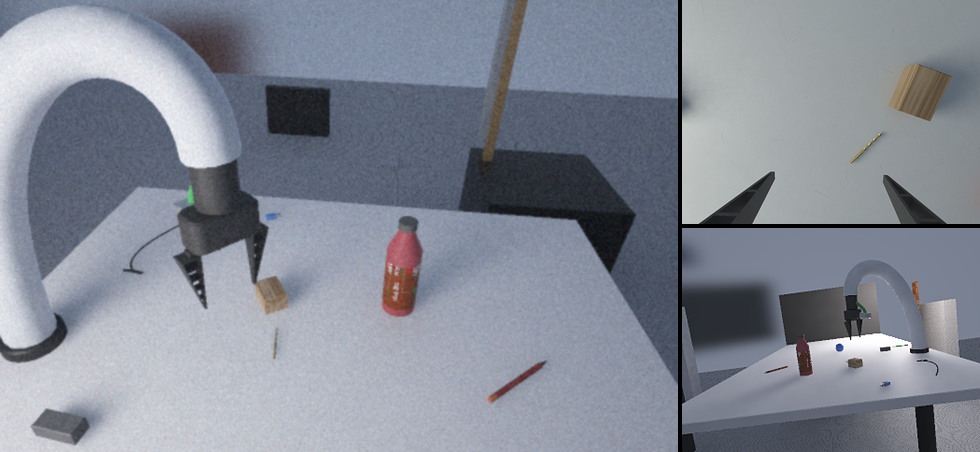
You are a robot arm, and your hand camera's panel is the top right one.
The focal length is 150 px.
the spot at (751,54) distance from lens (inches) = 7.8
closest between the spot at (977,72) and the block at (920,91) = block at (920,91)
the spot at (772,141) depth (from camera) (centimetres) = 22.4
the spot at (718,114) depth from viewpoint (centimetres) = 21.7
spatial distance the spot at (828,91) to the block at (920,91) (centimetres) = 10.8
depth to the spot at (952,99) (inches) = 8.1
